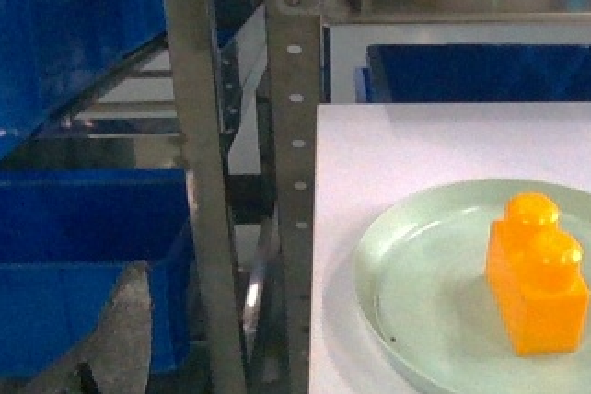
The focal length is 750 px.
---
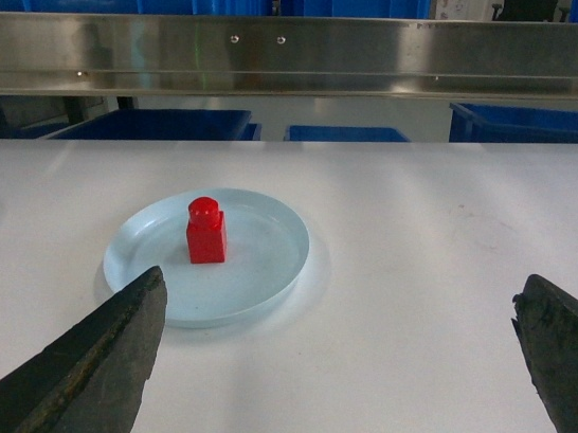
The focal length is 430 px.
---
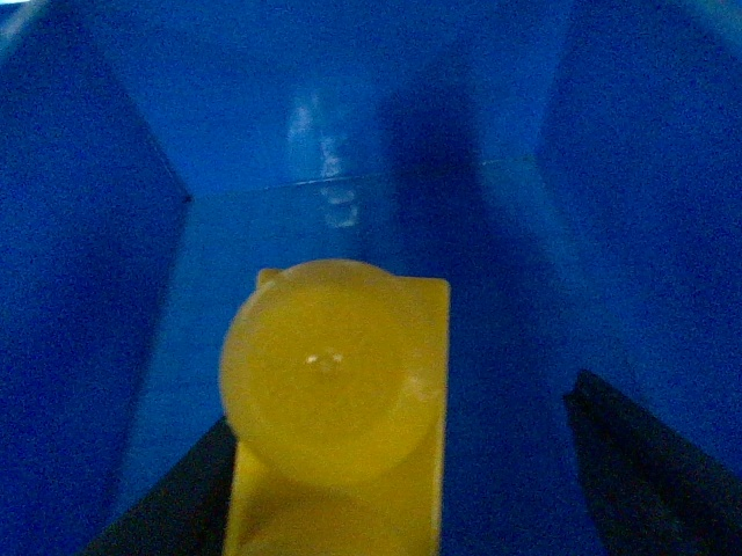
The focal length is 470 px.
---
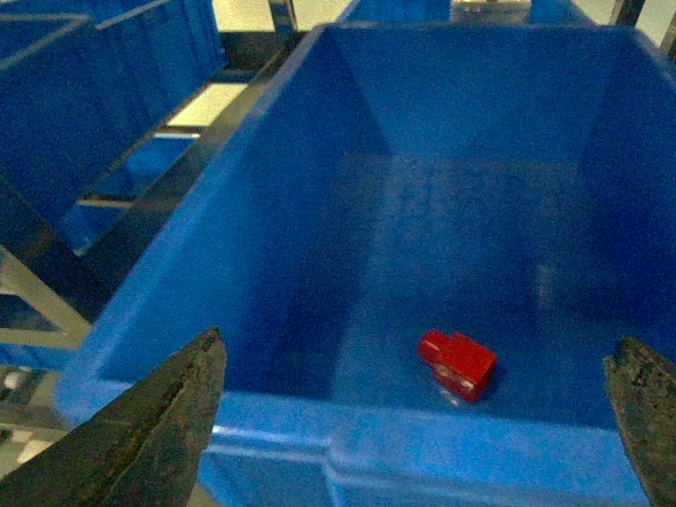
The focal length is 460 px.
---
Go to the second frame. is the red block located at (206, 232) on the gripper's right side Nope
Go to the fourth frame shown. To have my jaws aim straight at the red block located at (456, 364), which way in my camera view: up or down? Down
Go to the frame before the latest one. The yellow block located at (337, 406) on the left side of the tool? Yep
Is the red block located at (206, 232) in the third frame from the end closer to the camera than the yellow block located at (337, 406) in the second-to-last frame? Nope
